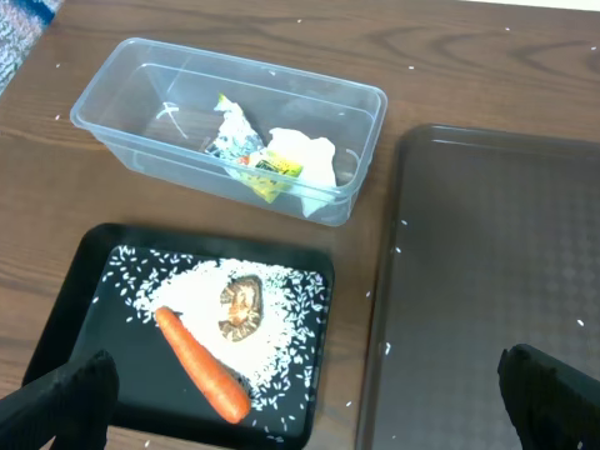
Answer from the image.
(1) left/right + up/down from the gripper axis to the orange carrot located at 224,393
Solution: Left: 7.6 centimeters, down: 22.3 centimeters
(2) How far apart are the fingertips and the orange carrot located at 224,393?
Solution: Approximately 30.2 centimeters
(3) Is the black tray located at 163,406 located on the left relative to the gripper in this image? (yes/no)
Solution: Yes
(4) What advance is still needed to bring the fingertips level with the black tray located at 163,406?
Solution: Approximately 19.7 centimeters
